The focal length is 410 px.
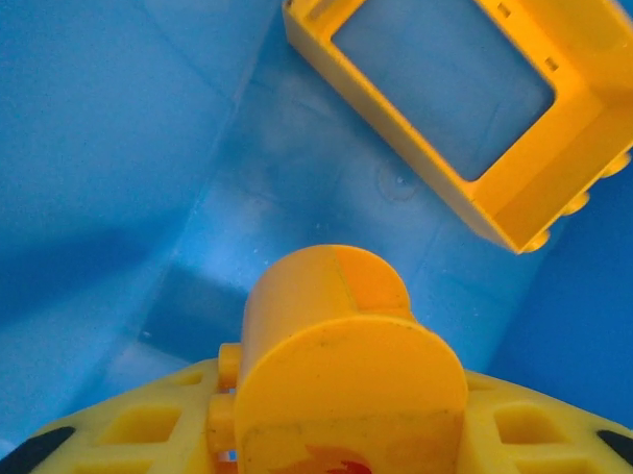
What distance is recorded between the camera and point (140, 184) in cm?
14.4

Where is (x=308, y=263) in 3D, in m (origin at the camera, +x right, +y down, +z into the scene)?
(-0.002, 0.005, 0.084)

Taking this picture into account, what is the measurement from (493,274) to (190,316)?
4.49 inches

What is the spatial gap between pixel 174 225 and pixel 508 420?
0.119 m

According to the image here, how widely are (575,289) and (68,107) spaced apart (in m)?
0.181

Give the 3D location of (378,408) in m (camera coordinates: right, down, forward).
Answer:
(0.010, 0.027, 0.064)

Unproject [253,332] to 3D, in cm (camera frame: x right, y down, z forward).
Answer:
(-1.1, 1.7, 7.2)

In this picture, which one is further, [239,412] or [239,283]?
[239,283]

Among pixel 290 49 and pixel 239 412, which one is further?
pixel 290 49

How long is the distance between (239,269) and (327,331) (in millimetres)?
94

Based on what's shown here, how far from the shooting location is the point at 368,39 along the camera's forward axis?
0.139 m

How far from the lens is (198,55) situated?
139mm

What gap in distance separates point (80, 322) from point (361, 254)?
0.389 ft

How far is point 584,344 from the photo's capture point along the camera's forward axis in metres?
0.120

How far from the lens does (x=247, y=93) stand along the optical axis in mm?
140

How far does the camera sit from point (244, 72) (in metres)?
0.139

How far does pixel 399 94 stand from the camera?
14.1 cm

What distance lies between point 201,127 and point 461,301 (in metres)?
0.113

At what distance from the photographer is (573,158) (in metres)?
0.132

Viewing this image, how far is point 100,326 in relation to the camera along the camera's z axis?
0.497 feet

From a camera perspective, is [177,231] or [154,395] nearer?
[154,395]
